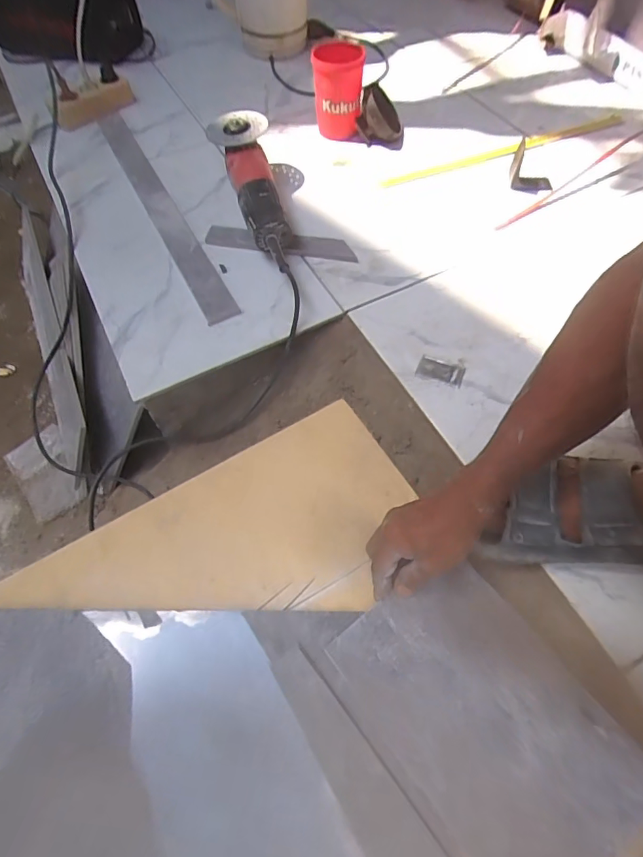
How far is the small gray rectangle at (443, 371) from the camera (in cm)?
59.2
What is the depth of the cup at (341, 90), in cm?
82.8
